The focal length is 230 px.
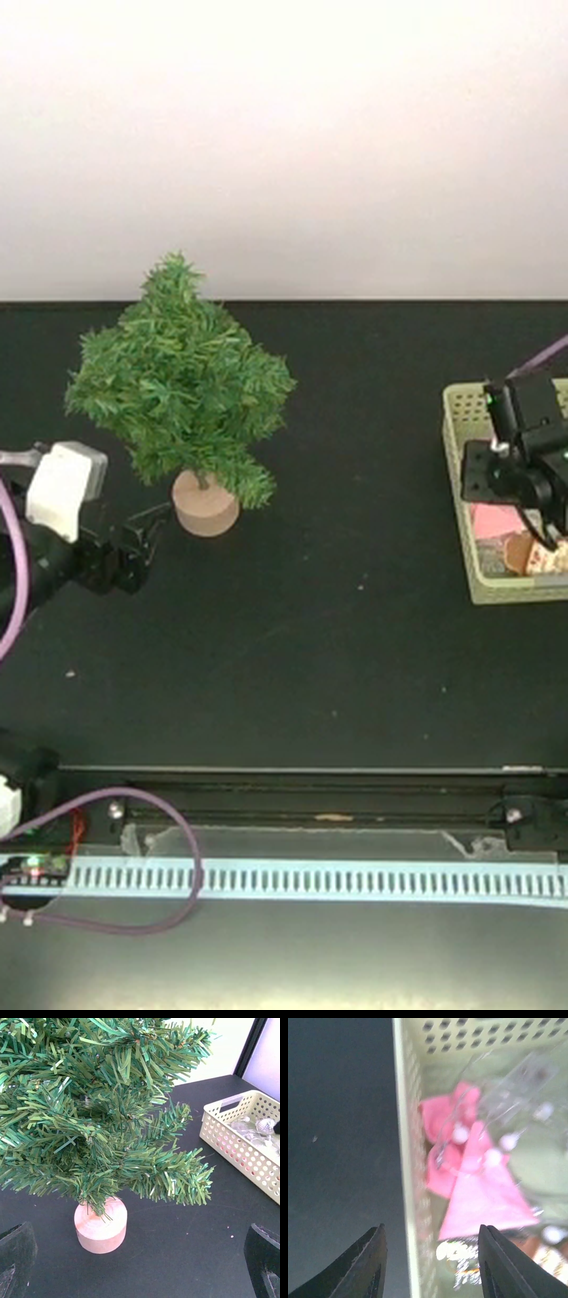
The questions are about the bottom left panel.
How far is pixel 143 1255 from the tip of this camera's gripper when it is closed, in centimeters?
29.3

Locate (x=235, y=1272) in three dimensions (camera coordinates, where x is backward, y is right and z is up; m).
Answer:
(-0.355, 0.150, -0.180)

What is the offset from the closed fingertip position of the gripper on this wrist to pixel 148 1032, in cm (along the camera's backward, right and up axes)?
(-1.2, 0.4, 9.3)

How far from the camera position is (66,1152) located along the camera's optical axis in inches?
7.51

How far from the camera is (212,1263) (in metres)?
0.362

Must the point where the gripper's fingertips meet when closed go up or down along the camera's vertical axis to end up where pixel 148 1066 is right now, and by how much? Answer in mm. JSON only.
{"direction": "up", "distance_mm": 85}

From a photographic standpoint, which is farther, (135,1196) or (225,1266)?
(135,1196)

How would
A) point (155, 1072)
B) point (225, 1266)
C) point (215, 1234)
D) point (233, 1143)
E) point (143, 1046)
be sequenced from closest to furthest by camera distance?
point (143, 1046), point (155, 1072), point (225, 1266), point (215, 1234), point (233, 1143)

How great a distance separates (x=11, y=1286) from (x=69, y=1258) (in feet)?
0.975

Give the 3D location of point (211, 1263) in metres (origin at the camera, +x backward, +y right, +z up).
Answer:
(-0.362, 0.114, -0.169)

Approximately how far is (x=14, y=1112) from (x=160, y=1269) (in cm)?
30.4

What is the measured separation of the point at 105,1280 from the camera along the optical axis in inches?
13.05

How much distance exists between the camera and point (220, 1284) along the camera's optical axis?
341 millimetres

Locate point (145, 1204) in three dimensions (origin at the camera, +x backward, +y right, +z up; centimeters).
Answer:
(-43.0, 1.0, -8.7)

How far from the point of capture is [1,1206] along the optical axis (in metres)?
0.400

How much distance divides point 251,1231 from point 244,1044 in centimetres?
93.3

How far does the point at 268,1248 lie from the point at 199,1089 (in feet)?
2.469

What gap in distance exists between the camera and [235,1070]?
2.970 feet

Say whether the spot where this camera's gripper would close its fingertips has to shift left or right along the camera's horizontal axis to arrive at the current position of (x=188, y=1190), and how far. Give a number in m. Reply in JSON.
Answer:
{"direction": "right", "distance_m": 0.047}

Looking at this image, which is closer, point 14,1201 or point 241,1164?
point 14,1201

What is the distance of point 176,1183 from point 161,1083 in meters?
0.095

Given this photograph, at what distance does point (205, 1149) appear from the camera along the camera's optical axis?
555 millimetres

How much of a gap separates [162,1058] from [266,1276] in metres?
0.135

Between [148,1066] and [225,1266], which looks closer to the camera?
[148,1066]

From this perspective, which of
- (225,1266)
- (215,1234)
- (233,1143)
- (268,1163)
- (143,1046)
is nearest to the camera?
(143,1046)

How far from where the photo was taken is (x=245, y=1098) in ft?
1.990

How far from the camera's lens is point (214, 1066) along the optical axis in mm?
839
